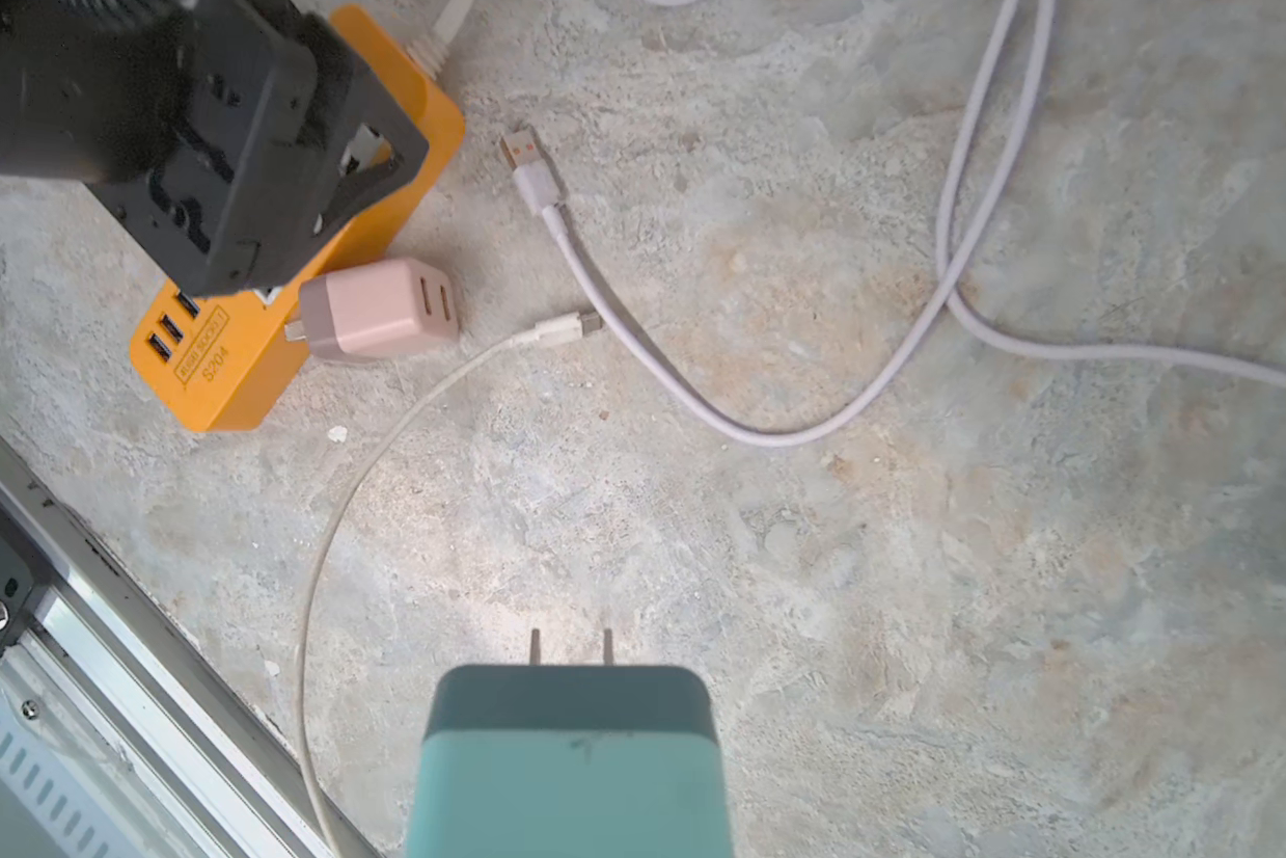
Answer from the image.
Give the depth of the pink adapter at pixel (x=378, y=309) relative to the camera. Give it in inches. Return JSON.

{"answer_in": 10.0}

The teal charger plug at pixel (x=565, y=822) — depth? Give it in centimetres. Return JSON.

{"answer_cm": 8.1}

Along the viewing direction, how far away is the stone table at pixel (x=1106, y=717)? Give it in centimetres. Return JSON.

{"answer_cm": 24.2}

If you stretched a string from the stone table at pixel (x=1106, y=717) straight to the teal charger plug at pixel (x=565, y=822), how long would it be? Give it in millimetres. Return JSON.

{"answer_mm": 251}

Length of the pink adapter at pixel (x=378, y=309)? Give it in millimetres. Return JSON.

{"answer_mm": 62}

